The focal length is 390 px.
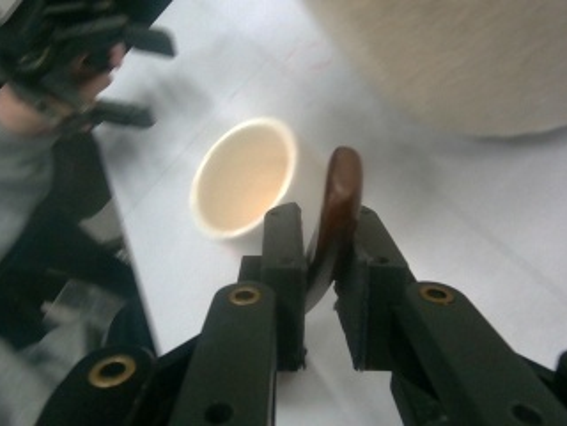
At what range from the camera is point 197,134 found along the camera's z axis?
342 mm

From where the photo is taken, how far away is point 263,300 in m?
0.070

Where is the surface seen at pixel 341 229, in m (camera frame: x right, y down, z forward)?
(0.012, 0.004, 0.084)

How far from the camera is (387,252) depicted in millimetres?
80

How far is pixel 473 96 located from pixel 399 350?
0.364 ft

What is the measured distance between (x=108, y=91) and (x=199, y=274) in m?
0.324

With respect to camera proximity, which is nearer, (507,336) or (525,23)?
(525,23)

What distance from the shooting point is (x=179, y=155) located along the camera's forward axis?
1.130 feet

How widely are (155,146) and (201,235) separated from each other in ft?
0.433

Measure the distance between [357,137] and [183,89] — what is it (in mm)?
217

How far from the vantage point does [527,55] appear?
0.395 feet

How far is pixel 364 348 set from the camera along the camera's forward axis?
0.079 m

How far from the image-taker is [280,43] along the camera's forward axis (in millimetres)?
322

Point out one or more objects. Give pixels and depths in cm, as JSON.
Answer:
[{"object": "cup", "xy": [245, 178], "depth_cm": 20.9}]

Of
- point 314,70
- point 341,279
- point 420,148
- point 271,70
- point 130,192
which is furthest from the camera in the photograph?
point 130,192

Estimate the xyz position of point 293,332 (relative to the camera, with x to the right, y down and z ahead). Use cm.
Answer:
(0.2, 2.5, 8.0)

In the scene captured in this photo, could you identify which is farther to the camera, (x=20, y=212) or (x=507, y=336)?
(x=20, y=212)

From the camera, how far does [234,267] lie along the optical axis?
25.7 centimetres
